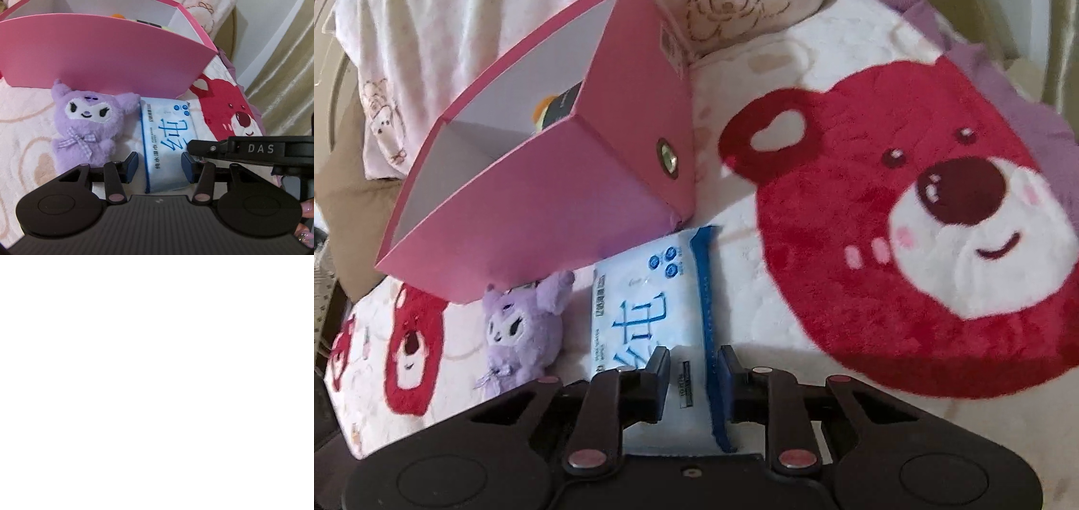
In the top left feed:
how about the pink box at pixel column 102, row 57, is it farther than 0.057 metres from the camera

yes

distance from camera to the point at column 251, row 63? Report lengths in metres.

0.714 metres

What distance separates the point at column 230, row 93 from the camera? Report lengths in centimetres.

30.3 centimetres

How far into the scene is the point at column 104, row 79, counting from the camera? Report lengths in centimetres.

16.6 centimetres

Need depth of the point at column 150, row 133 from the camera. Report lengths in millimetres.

170 millimetres

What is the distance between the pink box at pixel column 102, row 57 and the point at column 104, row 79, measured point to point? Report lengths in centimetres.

3.5 centimetres

